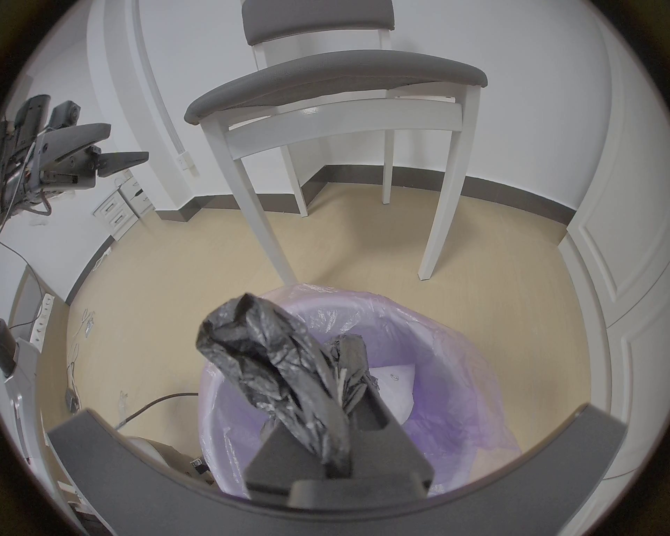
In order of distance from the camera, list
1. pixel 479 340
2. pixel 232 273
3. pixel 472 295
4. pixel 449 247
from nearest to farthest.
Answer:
pixel 479 340, pixel 472 295, pixel 449 247, pixel 232 273

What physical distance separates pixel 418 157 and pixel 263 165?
611mm

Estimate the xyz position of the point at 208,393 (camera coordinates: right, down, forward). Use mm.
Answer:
(-114, 112, 122)

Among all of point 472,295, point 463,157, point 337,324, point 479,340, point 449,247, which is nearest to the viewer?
point 337,324

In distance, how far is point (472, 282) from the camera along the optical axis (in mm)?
410

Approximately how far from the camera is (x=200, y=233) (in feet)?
2.551

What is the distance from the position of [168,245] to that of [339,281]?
1003 mm

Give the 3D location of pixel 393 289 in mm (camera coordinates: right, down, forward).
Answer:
(147, 52, 441)

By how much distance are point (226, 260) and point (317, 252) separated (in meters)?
0.353

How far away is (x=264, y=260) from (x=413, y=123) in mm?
543

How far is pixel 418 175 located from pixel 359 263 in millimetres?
505

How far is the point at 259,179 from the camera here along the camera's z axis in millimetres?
649

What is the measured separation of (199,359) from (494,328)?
2.472 ft

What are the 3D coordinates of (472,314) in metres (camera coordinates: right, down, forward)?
(0.329, 0.108, 0.360)

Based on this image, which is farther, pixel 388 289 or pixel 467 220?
pixel 467 220

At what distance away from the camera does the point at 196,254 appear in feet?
2.207

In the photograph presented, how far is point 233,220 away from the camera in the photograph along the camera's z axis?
0.791 m

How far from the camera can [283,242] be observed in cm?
62.2

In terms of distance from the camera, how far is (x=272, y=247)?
1.056 feet

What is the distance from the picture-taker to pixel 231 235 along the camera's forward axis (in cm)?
71.0

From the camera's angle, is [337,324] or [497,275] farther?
[497,275]

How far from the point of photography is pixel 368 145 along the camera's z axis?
659mm

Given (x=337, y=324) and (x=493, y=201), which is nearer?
(x=337, y=324)
